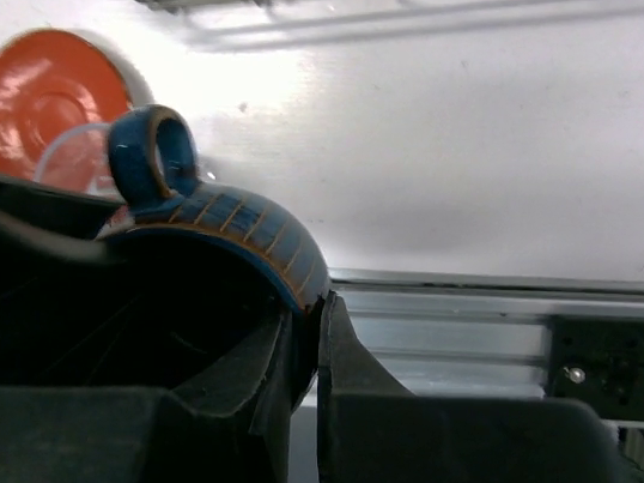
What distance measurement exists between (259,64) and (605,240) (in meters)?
0.26

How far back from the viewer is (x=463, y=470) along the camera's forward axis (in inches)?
1.19

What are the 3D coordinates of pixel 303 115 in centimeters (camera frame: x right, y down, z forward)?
(-1.2, -8.4, 31.7)

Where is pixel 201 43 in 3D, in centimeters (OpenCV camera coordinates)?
(-8.1, -13.3, 31.8)

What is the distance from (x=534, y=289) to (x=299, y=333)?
24.4cm

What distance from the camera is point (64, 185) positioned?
324 millimetres

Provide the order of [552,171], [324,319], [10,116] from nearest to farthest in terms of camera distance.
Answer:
[324,319] → [552,171] → [10,116]

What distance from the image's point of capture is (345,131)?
1.033ft

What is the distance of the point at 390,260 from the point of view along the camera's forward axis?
324 mm

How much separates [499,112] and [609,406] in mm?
211

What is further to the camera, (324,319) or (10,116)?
(10,116)

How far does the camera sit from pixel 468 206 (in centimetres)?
31.2

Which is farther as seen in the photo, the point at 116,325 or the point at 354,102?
the point at 354,102

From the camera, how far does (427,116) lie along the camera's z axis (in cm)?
30.7

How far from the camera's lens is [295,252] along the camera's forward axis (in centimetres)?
13.8

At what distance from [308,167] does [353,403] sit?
0.966 feet

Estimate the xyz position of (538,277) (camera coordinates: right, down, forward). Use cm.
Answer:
(14.5, 2.4, 31.3)

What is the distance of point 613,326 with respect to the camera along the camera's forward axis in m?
0.30

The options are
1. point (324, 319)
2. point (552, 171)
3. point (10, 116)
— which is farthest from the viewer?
point (10, 116)

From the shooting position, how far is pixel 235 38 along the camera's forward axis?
315 millimetres

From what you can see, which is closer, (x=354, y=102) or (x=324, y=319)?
(x=324, y=319)

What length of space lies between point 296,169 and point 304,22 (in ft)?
0.31

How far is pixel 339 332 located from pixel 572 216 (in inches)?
10.01
